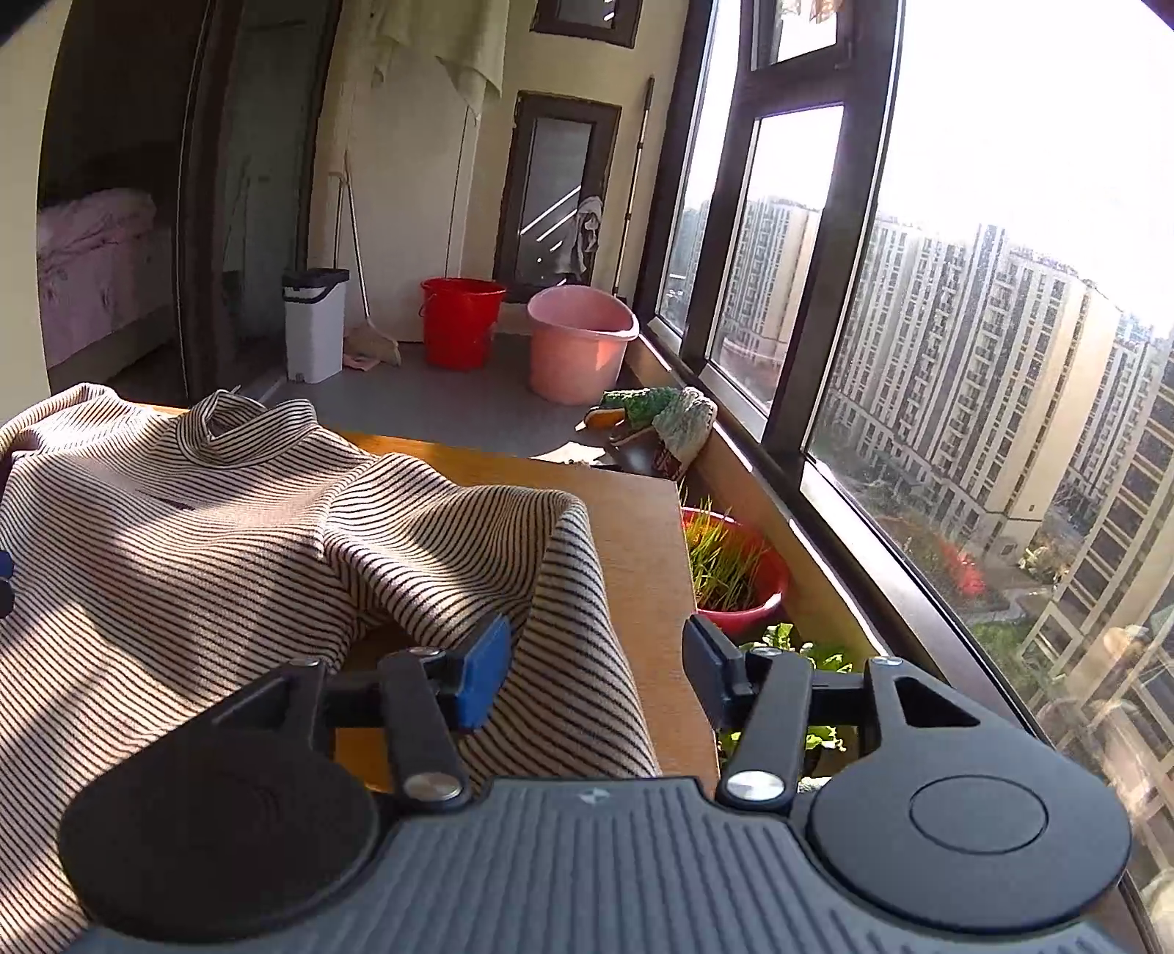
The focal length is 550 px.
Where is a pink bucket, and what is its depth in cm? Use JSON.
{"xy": [580, 376], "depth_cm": 189.1}
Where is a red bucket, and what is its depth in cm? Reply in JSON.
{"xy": [458, 310], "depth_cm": 196.1}
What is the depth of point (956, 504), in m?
0.752
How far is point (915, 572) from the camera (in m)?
0.837
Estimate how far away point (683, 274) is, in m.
2.068
